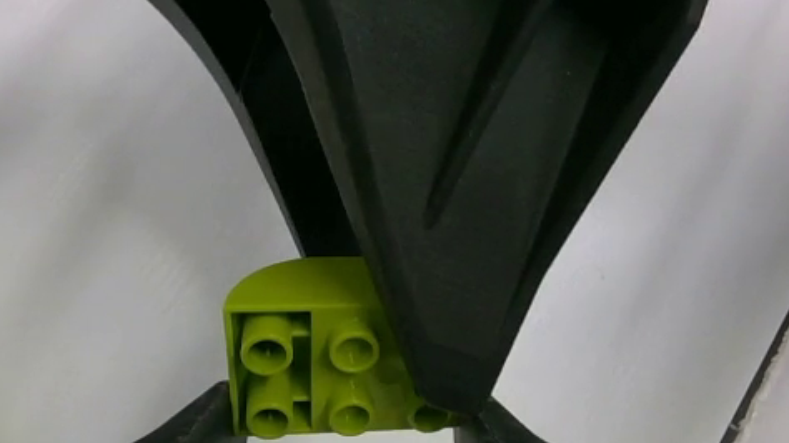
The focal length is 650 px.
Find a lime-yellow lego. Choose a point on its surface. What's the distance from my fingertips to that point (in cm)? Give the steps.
Where the fingertips would meet: pixel (349, 398), depth ≈ 14.9 cm
Lime-yellow lego: pixel (315, 362), depth ≈ 12.1 cm
Ahead = object depth − fingertip depth = 12.1 − 14.9 = -2.8 cm
Right of the fingertips ≈ -0.5 cm
Down from the fingertips ≈ -1.0 cm
Straight-line distance = √(ahead² + right² + down²) = √((-2.8)² + (-0.5)² + (-1.0)²) = 3.0 cm
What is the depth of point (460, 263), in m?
0.11
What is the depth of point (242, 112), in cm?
14.5
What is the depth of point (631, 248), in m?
0.38
